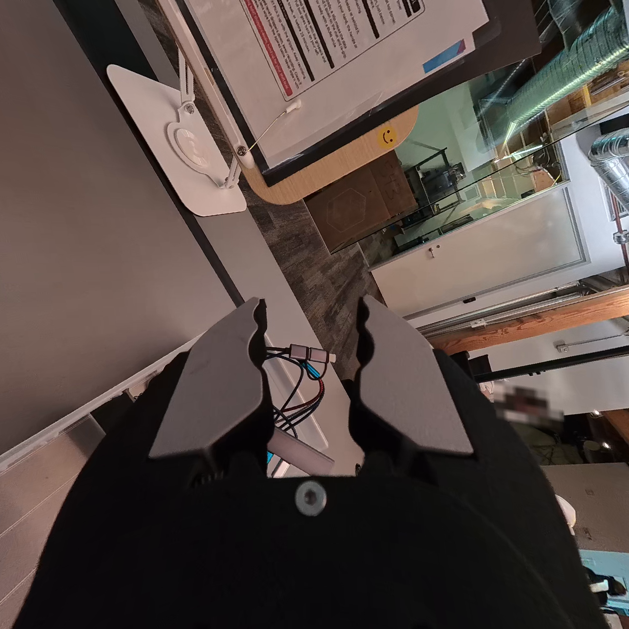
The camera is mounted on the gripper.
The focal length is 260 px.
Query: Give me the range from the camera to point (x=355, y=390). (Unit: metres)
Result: 0.077 metres
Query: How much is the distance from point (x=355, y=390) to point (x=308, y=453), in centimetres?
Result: 20.5 centimetres
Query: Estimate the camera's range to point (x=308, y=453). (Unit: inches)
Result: 9.8 inches
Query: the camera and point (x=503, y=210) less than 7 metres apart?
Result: yes
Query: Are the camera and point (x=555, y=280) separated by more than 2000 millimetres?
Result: yes
